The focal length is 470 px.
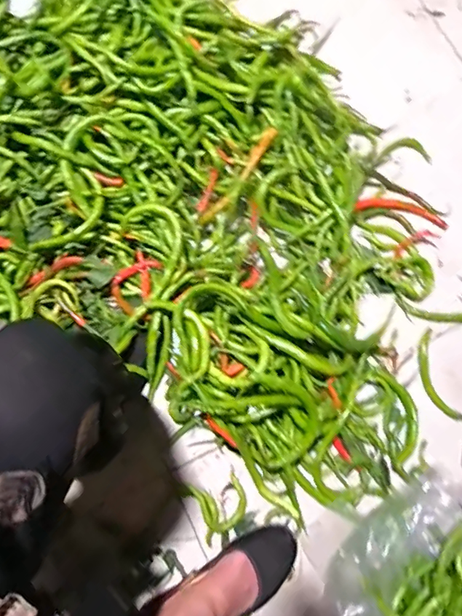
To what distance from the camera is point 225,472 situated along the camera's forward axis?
70.1cm

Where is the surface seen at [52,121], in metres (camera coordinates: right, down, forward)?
(-0.278, -0.292, 0.728)

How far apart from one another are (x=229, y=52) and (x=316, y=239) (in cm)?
32.7

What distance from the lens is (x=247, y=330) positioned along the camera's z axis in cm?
67.7

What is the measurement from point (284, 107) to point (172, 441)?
55.6cm

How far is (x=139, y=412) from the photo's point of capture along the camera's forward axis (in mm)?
700

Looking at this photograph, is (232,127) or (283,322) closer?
(283,322)

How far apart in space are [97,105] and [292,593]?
2.529 feet

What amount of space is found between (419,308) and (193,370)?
0.386 meters

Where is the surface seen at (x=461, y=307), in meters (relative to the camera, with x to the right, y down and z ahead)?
(0.381, -0.001, 0.760)

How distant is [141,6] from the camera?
0.726 metres

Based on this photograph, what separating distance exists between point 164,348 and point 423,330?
41.7 centimetres

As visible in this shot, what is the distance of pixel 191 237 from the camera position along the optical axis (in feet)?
2.450

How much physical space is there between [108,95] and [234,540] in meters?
0.685

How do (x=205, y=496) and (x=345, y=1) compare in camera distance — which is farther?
(x=345, y=1)

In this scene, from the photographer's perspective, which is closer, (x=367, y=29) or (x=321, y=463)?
(x=321, y=463)

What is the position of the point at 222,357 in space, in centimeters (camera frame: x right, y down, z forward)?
(-1.3, 7.5, 70.3)

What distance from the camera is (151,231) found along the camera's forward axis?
739 millimetres

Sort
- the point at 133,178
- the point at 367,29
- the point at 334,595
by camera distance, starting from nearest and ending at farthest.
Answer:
the point at 334,595
the point at 133,178
the point at 367,29

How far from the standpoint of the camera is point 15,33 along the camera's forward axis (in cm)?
68.0

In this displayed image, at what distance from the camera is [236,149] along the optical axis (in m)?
0.768

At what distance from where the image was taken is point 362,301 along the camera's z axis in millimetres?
766

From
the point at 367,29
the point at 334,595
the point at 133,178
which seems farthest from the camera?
the point at 367,29
